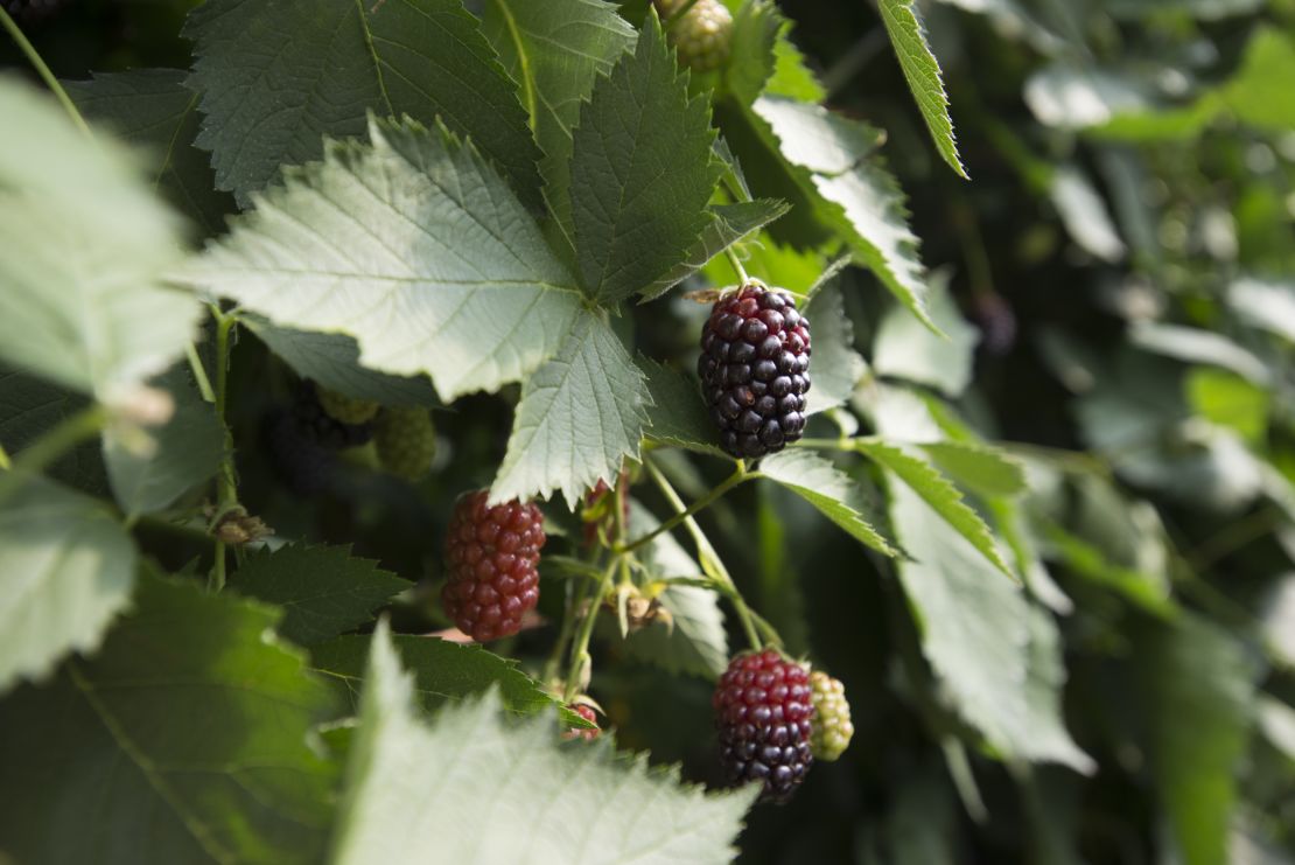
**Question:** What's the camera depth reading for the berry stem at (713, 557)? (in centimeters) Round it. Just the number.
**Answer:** 29

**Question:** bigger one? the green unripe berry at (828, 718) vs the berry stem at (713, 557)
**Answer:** berry stem

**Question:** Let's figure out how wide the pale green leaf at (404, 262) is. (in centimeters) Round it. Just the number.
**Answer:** 3

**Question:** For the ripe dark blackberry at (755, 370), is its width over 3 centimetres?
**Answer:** no

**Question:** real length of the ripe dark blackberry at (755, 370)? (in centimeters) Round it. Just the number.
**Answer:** 3

